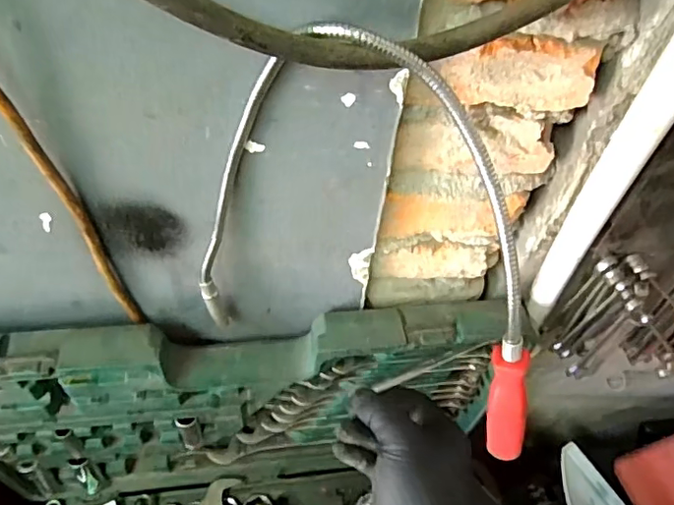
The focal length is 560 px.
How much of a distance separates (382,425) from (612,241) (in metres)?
0.237

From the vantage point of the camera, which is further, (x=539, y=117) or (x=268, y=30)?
(x=539, y=117)

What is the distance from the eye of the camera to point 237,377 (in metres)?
0.518

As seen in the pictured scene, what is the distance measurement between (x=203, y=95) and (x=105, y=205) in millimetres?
116

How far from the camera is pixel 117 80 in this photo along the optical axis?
0.301 m

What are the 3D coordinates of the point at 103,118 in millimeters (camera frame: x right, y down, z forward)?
(-134, -77, 320)

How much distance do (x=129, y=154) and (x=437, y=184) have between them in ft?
0.698

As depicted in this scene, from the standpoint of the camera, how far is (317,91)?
31.2 centimetres

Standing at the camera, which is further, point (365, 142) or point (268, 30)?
point (365, 142)

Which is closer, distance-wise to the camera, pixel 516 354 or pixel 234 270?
pixel 516 354

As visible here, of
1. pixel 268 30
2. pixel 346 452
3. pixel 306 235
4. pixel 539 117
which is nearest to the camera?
pixel 268 30

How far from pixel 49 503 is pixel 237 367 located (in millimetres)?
383

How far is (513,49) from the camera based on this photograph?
1.038 ft

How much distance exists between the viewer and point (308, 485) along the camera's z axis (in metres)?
0.749

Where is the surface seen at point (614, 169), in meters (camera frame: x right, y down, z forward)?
(0.186, -0.056, 0.372)

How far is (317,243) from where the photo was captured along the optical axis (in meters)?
0.434

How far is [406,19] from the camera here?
279 mm

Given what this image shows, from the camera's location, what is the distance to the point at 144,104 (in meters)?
0.315

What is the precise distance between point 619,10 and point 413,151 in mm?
144

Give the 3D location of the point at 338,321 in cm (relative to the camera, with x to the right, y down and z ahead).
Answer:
(0.2, 6.1, 48.5)

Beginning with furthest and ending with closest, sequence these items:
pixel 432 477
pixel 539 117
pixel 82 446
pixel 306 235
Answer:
pixel 432 477, pixel 82 446, pixel 306 235, pixel 539 117

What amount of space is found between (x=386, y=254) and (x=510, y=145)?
0.140 metres

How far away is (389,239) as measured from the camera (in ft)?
1.491
